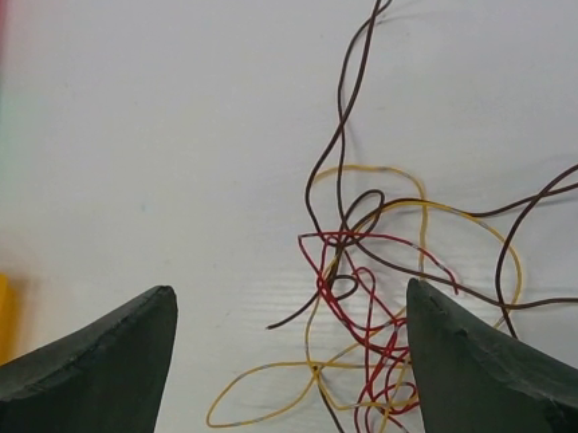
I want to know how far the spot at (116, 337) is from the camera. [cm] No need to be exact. The depth is 10 cm.
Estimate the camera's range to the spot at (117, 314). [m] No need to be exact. About 0.12 m from the camera.
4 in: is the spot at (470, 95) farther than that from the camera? Yes.
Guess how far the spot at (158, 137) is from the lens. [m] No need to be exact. It's about 0.36 m away.
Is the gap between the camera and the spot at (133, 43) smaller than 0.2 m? No.
